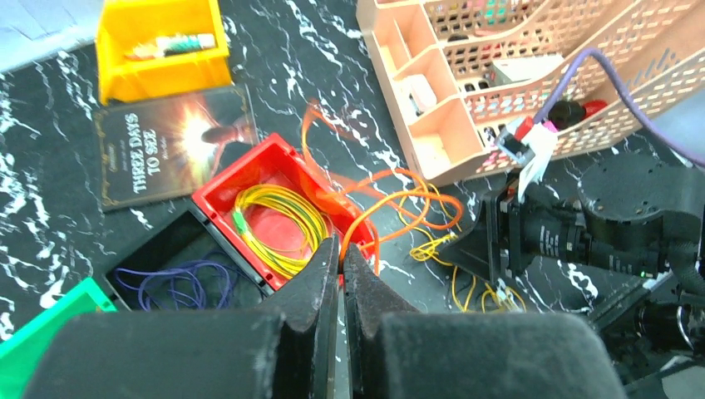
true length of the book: 20.3 centimetres
